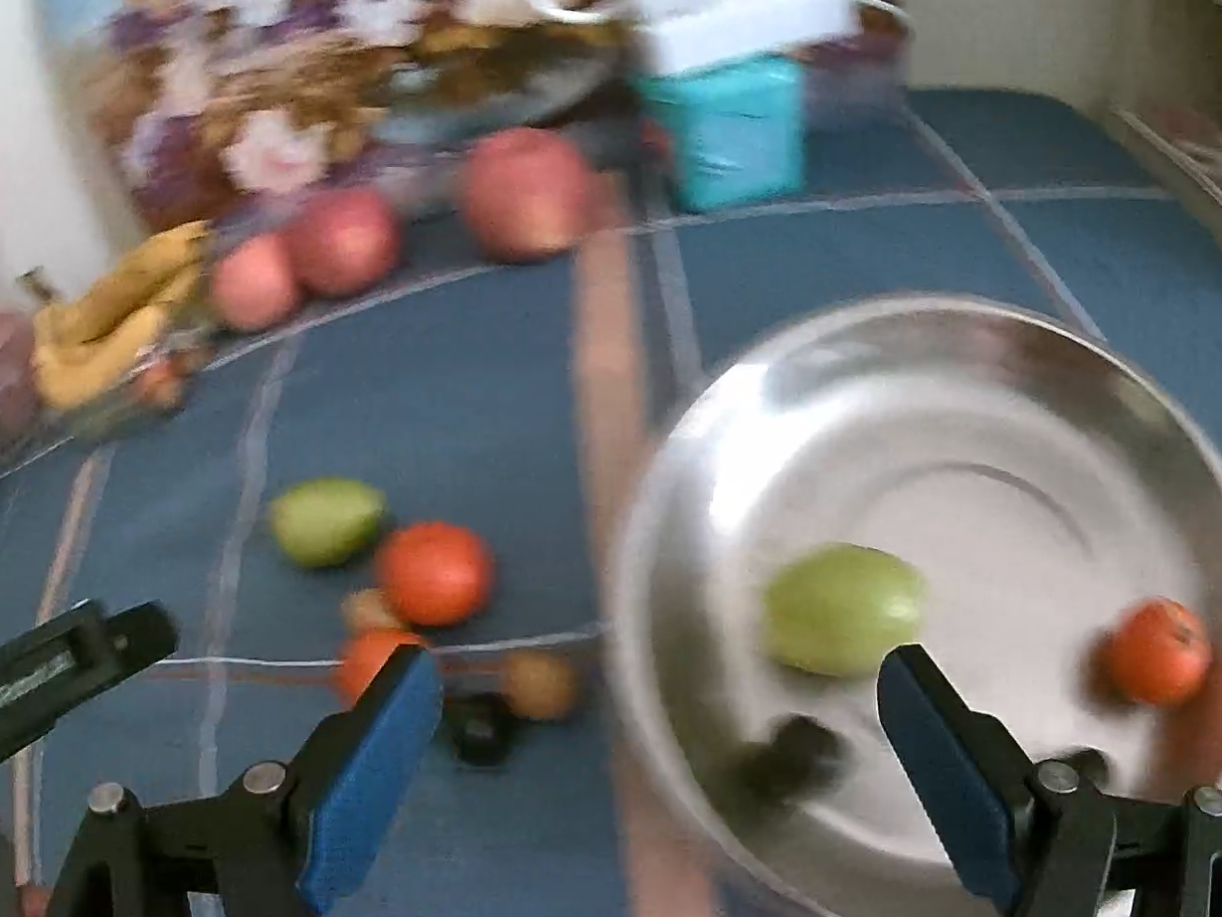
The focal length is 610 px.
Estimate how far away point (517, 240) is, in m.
0.305
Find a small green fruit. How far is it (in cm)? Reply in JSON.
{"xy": [329, 518], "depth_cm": 22.3}
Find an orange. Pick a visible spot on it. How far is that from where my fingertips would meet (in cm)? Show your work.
Where the fingertips would meet: at (661, 653), depth: about 12.9 cm
Orange: at (435, 568), depth: about 20.1 cm
Forward = object depth - fingertip depth = 20.1 - 12.9 = 7.2 cm
Right of the fingertips: about -7.8 cm
Down from the fingertips: about -0.8 cm
Total distance = sqrt(forward^2 + right^2 + down^2) = sqrt(7.2^2 + (-7.8)^2 + (-0.8)^2) = 10.6 cm
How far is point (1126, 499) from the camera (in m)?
0.191
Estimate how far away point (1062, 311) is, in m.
0.249
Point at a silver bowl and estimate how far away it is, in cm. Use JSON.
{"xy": [964, 438], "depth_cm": 22.2}
